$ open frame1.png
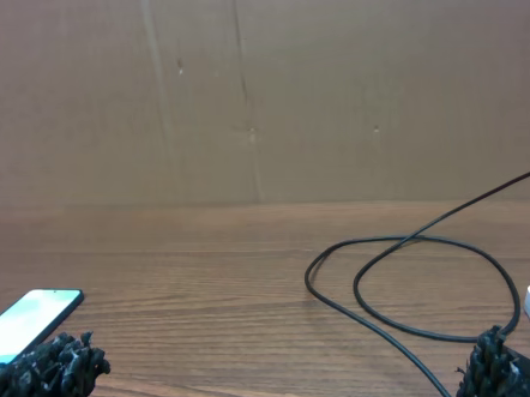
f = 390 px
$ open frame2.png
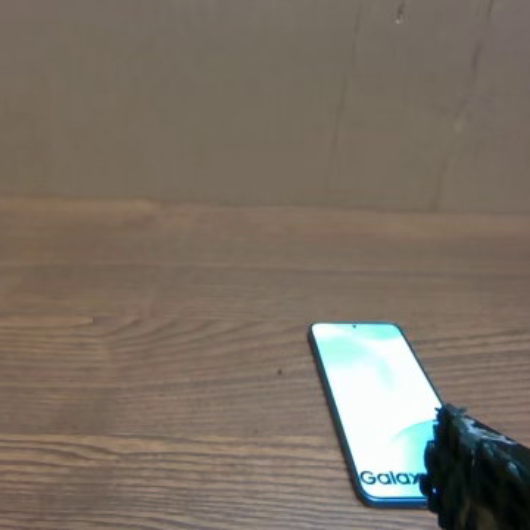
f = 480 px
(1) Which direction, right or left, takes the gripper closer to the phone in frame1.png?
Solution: left
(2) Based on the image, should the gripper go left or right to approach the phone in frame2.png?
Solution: right
